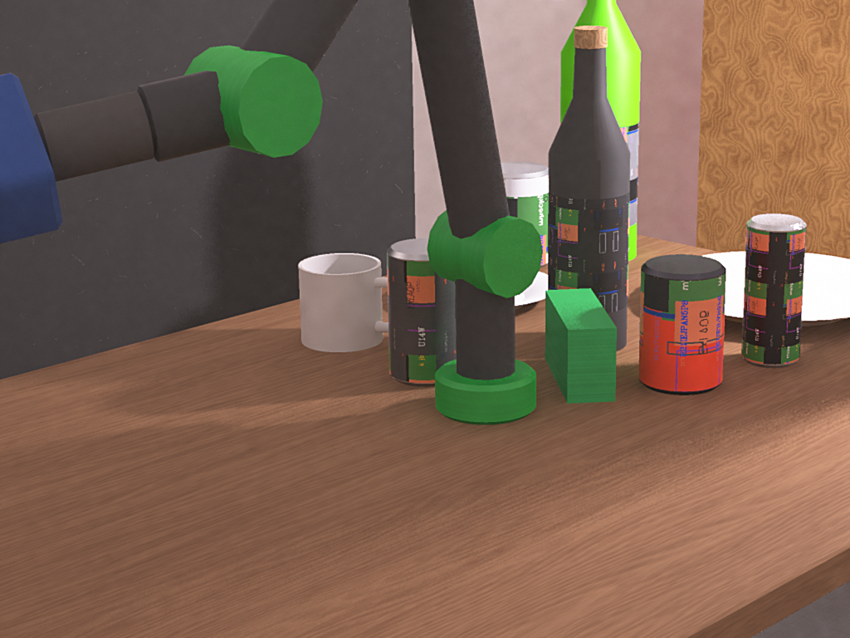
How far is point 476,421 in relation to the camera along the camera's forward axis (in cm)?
139.7

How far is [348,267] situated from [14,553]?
1.846 ft

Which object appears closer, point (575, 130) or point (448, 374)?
point (448, 374)

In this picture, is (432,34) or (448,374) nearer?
(432,34)

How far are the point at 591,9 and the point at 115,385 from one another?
2.247 feet

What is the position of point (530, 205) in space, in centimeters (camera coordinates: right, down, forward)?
(11.5, -12.4, 183.6)

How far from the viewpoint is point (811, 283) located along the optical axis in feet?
5.824

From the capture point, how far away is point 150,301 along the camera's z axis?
2022 mm

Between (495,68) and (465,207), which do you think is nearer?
(465,207)

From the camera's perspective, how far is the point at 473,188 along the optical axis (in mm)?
1347

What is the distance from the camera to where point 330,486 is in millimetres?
1280

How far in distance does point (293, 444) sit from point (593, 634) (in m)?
0.395

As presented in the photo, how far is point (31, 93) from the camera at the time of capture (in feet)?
6.073

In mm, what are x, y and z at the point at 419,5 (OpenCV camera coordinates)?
(-4, -242, 1290)

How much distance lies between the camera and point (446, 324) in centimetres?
148.1

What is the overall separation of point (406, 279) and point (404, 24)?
0.834 m

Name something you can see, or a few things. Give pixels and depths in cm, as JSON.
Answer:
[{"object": "bottle", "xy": [590, 188], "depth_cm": 152.7}, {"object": "block", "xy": [580, 345], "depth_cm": 143.3}]

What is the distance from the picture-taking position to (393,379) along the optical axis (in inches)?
59.71
